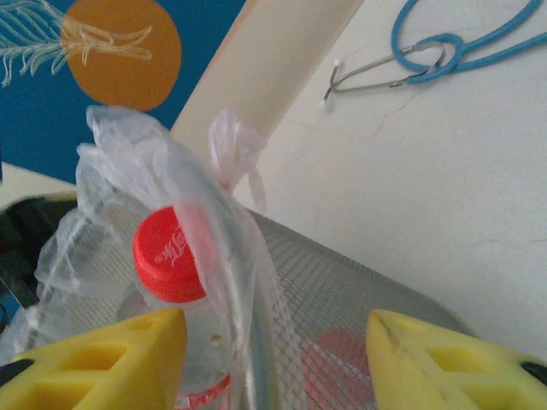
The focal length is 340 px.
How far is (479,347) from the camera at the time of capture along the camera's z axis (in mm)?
69

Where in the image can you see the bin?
(359, 300)

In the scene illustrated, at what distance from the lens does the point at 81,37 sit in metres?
0.440

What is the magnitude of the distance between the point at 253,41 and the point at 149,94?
186 millimetres

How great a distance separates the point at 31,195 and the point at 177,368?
0.562 metres

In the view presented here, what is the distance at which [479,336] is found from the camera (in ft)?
0.913

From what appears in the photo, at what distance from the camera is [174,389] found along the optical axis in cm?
8.6

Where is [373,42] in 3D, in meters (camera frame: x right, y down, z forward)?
(0.142, -0.228, 0.468)

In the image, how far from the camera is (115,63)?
0.474 metres

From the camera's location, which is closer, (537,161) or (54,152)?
(537,161)

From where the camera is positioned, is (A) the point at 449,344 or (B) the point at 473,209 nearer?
(A) the point at 449,344

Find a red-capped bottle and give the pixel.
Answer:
(170,256)

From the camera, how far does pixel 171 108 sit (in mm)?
542

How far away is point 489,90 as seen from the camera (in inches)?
13.13

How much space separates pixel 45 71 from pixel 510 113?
550 mm

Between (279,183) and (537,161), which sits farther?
(279,183)

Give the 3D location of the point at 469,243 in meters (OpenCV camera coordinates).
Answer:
(0.181, 0.035, 0.305)

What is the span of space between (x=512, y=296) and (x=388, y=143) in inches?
8.04

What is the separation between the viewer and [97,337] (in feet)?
0.238
